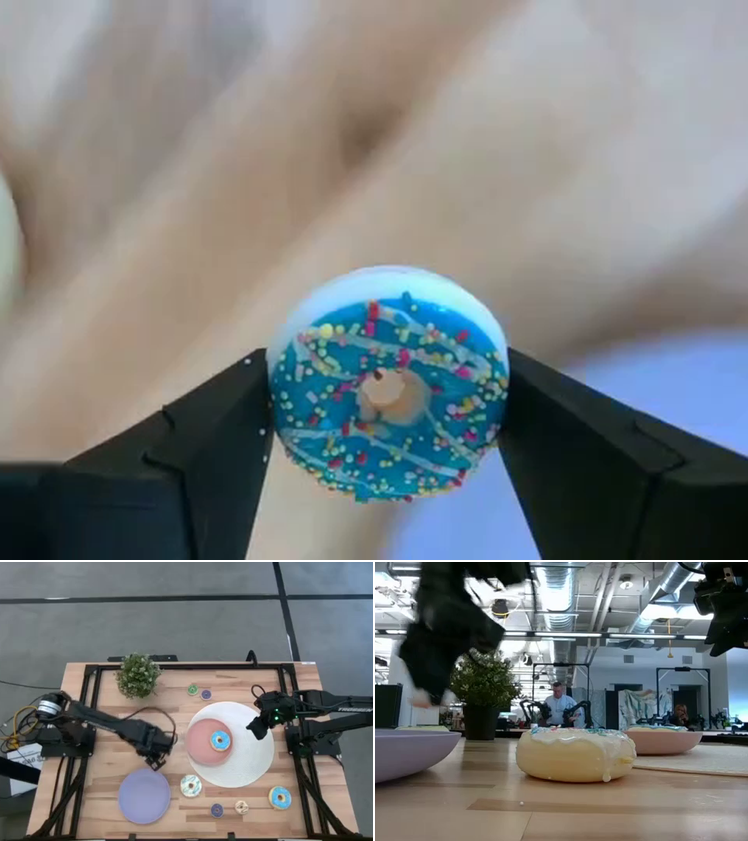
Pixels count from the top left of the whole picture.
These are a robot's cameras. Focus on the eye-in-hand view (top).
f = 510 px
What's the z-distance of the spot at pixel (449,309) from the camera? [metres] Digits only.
0.085

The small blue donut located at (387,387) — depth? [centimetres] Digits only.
9.1

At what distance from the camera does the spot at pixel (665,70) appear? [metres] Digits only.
0.140

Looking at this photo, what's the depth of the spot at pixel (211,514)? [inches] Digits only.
2.6

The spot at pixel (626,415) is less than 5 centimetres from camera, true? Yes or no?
no

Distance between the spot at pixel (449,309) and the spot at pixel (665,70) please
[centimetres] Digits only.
10.5

